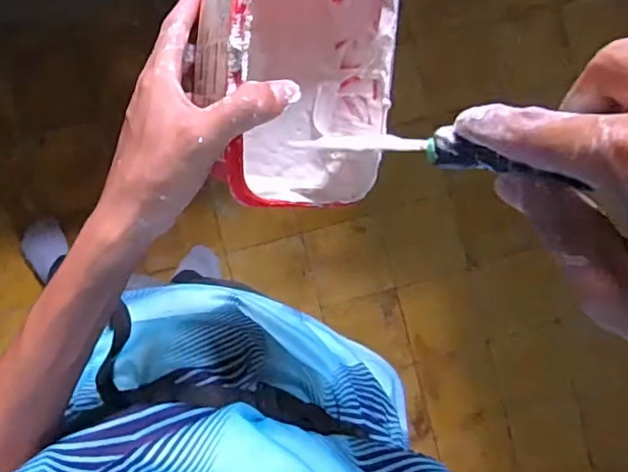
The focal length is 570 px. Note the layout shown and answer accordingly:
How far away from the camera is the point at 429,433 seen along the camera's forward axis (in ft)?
5.306

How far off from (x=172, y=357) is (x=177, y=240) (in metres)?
1.043

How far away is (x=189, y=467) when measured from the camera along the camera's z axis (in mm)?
314

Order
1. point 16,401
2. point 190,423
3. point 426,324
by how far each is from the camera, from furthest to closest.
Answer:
point 426,324
point 190,423
point 16,401

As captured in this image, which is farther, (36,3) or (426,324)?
(426,324)

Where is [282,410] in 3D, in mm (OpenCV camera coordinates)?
(-26, 122, 414)

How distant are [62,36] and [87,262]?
113.8 centimetres

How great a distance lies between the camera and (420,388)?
1.614 metres

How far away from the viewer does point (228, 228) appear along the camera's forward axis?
1.443 m

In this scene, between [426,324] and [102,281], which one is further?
[426,324]

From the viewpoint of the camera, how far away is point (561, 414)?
5.447ft

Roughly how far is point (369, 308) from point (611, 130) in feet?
4.469

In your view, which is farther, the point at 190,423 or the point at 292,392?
the point at 292,392

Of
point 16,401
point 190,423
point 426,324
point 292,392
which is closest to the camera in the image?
point 16,401

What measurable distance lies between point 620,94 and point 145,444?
11.21 inches

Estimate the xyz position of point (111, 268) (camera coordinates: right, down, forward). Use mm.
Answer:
(-113, 19, 301)

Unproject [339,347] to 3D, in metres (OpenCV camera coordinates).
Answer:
(0.018, 0.107, 0.580)

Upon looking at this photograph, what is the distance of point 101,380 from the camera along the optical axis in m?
0.401

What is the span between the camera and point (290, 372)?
1.496 feet

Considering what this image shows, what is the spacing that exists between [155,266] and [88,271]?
1.181 m

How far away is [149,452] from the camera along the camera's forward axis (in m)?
0.322

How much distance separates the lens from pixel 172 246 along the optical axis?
56.67 inches

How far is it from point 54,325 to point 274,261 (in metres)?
1.187
